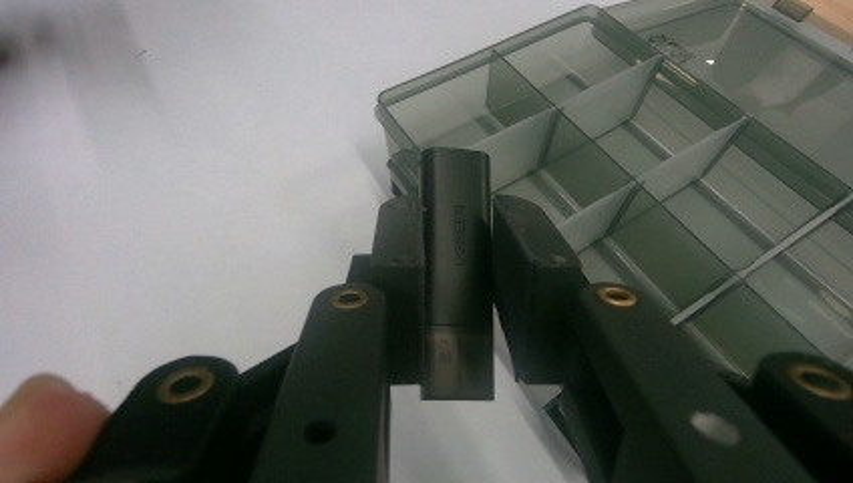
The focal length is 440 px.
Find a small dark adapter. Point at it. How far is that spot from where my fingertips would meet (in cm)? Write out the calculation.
Where the fingertips would meet: pixel (460, 274), depth ≈ 11.2 cm
Small dark adapter: pixel (455, 266), depth ≈ 10.5 cm
Ahead = object depth − fingertip depth = 10.5 − 11.2 = -0.7 cm
Right of the fingertips ≈ -0.2 cm
Down from the fingertips ≈ -0.3 cm
Total distance = √(ahead² + right² + down²) = √((-0.7)² + (-0.2)² + (-0.3)²) = 0.8 cm
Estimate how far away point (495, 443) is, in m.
0.159
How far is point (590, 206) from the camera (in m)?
0.166
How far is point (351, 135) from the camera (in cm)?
23.9
